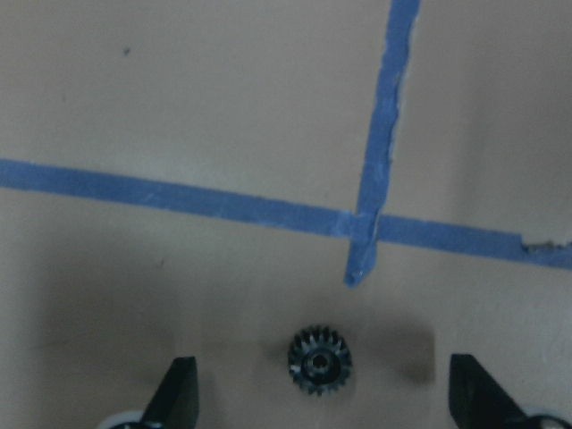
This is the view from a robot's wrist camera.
Give me the in-plane correction for aiming the gripper at the bearing gear at (318, 355). (Unit: m) Answer in JSON. Positive means right and up.
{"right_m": -0.002, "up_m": 0.009}
